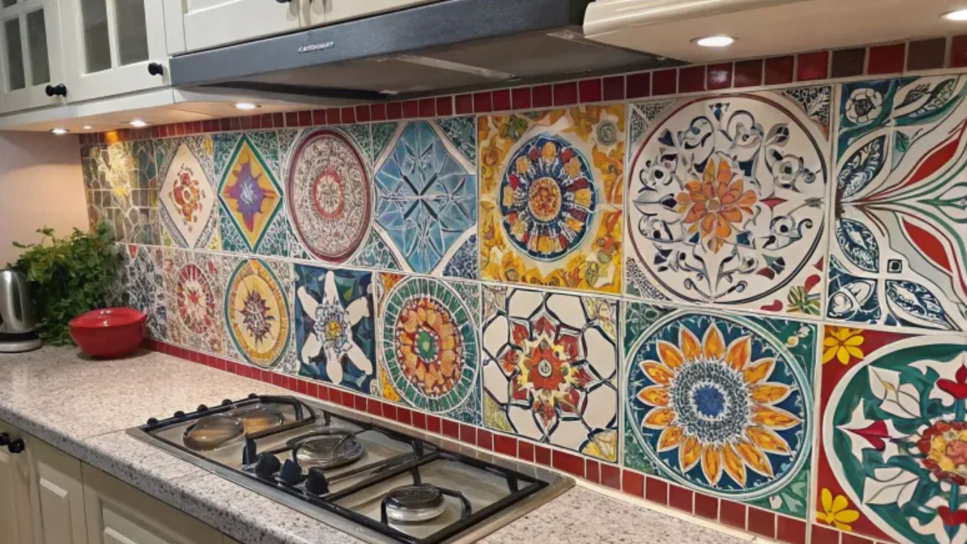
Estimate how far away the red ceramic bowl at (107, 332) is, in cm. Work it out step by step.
Edge pixels: (69, 335), (145, 330)
Real size ~ 21.8 cm
Size in the image = sqrt((145 - 69)**2 + (335 - 330)**2) = 76 px
Focal length ~ 720 px
Depth = focal length * real size / size in the image = 720 * 21.8 / 76 = 206.5 cm
